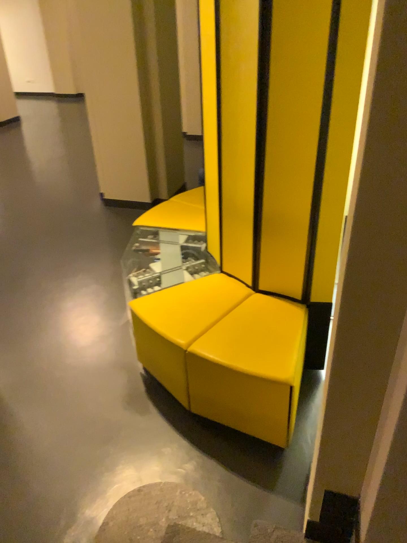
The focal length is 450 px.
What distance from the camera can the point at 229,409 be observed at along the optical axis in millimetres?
2135

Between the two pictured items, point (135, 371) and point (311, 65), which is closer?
point (311, 65)

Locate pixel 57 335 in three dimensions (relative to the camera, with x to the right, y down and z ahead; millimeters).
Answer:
(-961, 459, 2990)

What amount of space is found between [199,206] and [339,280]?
251 centimetres

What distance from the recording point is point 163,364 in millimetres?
2316

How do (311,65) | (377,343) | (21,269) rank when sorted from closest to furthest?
1. (377,343)
2. (311,65)
3. (21,269)

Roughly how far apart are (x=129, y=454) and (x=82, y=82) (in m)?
3.40

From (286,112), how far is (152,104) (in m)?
2.75

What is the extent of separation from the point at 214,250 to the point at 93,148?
2.42 metres

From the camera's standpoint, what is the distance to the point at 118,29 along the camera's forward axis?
3967 mm

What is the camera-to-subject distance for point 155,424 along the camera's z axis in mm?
2334

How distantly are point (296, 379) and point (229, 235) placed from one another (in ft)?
2.87

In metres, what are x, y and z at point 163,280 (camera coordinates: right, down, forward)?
(-0.23, 0.09, 2.70)

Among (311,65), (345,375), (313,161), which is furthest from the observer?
(313,161)

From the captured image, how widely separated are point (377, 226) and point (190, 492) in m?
1.48

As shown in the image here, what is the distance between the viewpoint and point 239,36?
6.44 feet

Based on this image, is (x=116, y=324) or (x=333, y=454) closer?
(x=333, y=454)

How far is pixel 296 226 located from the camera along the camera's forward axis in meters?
2.20

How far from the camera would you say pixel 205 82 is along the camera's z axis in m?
2.27

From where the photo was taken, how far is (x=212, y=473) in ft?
6.84

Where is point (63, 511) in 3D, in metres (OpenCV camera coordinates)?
(-0.60, 1.05, 1.94)

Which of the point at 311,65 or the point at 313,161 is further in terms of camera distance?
the point at 313,161

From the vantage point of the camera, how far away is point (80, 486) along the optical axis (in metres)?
2.04
